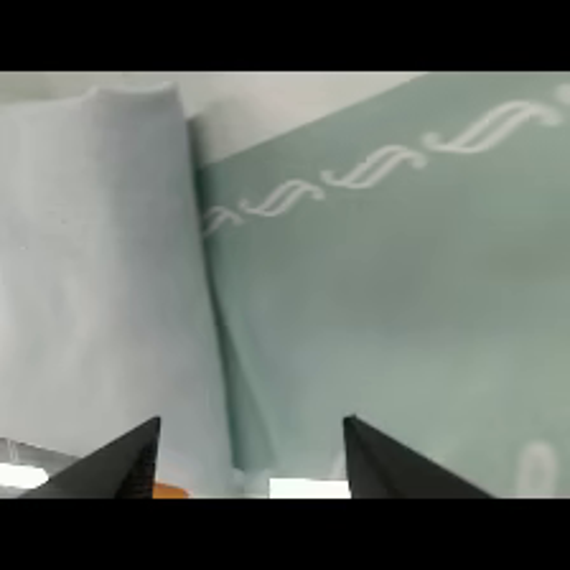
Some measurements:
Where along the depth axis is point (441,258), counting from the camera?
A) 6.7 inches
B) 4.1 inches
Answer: A)
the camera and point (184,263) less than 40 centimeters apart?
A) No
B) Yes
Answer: B)
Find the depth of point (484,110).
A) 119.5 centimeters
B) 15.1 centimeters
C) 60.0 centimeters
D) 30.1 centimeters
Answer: B)
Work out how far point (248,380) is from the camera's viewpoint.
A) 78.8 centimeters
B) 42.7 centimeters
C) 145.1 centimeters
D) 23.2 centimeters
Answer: D)
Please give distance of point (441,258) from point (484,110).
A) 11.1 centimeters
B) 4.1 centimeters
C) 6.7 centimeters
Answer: B)
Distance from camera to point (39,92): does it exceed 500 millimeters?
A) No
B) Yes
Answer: A)
